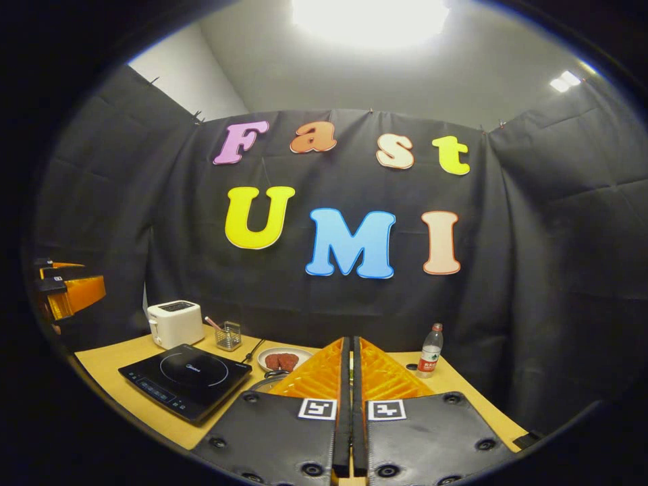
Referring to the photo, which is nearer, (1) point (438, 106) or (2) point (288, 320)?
(2) point (288, 320)

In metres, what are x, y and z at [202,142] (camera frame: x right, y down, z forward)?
(-0.757, -0.684, 1.025)

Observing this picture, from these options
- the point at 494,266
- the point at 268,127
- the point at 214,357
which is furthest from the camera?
the point at 268,127

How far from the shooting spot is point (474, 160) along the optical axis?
2.807 feet

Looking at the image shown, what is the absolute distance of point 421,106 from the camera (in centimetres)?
169.2

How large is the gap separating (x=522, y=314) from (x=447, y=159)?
89.2 cm

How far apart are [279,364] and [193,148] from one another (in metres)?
1.32

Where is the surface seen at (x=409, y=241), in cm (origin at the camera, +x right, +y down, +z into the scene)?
(35.0, -0.9, 83.8)

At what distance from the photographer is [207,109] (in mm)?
1519

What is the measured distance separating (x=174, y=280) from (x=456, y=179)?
1.51 m

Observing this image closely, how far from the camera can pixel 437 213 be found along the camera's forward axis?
83.6 cm

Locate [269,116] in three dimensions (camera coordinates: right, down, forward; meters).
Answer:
(-0.359, -0.862, 1.075)

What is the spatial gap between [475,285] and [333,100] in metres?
2.34

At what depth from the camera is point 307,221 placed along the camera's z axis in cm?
90.8

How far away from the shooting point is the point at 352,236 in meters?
0.87

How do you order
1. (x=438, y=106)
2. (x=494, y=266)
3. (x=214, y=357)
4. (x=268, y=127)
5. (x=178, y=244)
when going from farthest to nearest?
1. (x=438, y=106)
2. (x=268, y=127)
3. (x=178, y=244)
4. (x=494, y=266)
5. (x=214, y=357)

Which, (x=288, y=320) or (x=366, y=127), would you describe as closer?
(x=288, y=320)

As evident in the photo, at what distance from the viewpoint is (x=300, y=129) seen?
1.02 meters

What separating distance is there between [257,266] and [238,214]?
0.948 ft

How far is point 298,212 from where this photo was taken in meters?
0.92

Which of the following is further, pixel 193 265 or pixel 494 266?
pixel 193 265

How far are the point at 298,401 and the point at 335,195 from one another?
0.91 m

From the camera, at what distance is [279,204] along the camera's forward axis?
3.060ft
